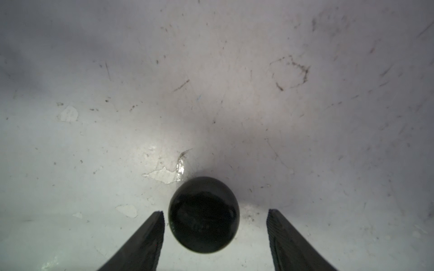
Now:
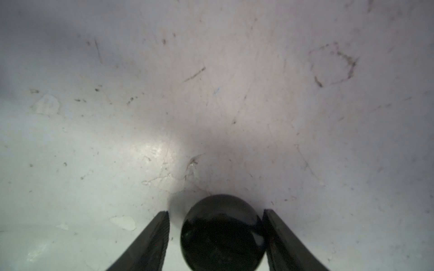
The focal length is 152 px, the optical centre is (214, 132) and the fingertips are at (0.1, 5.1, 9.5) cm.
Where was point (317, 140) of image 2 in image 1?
[284, 134]
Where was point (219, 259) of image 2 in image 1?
[199, 229]
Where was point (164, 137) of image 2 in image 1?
[159, 136]
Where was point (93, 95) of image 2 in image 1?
[103, 105]
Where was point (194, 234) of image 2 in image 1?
[179, 208]
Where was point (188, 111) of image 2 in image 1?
[177, 114]
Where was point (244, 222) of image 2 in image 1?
[221, 198]
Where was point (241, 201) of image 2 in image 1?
[219, 182]
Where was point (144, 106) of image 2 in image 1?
[143, 112]
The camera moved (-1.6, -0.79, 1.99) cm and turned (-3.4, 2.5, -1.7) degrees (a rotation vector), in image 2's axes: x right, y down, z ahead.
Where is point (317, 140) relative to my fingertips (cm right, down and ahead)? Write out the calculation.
Match in image 1: (284, 134)
Lens distortion: small
Corrected for the turn = (284, 134) rotated by (3.4, -2.5, 1.7) degrees = (276, 127)
Shift in x = 276 - 317 = -41 px
Pixels from centre = 276 - 214 = 62 px
Depth = (focal length * move right - pixels from centre * move ahead) / shift = (152 * (-1.6) - 62 * 1.99) / (-41) = (-243.2 - 123.38) / (-41) = -366.58 / (-41) = 8.9 cm
Right of the camera = (x - centre x) * depth / focal length = (317 - 214) * 8.9 / 152 = 6.0 cm
Down from the camera = (y - centre y) * depth / focal length = (140 - 132) * 8.9 / 152 = 0.5 cm
From the fingertips = (right, down, depth) - fingertips = (6.0, 0.5, 8.9) - (0.1, 5.1, 9.5) = (5.9, -4.6, -0.6) cm
Is that point where the fingertips would close? no
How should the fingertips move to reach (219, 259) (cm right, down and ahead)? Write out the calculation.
Match in image 1: (199, 229)
Lens distortion: small
Corrected for the turn = (199, 229) rotated by (3.4, -2.5, 1.7) degrees = (190, 217)
Shift in y = 217 - 259 = -42 px
Pixels from centre = 217 - 132 = 85 px
Depth = (focal length * move down - pixels from centre * move ahead) / shift = (152 * (-0.79) - 85 * 1.99) / (-42) = (-120.08 - 169.15) / (-42) = -289.23 / (-42) = 6.9 cm
Right of the camera: about 0.3 cm
Down from the camera: about 5.4 cm
From the fingertips = (right, down, depth) - fingertips = (0.3, 5.4, 6.9) - (0.1, 5.1, 9.5) = (0.2, 0.3, -2.6) cm
Is that point where the fingertips would close? maybe
